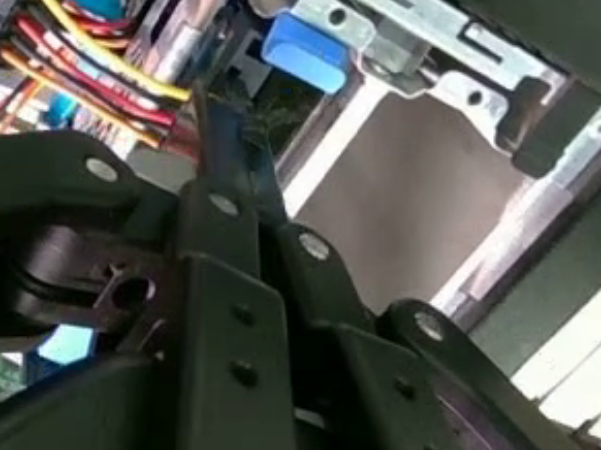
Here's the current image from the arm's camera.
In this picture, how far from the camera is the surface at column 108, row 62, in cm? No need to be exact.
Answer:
16 cm
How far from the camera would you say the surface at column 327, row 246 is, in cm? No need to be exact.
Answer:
13 cm
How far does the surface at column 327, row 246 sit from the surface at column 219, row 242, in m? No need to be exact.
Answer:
0.03 m
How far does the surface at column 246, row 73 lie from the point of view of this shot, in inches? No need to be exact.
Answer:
7 in
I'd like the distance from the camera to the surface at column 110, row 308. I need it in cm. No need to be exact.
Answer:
11 cm
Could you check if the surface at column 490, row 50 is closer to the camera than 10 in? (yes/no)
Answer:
Yes
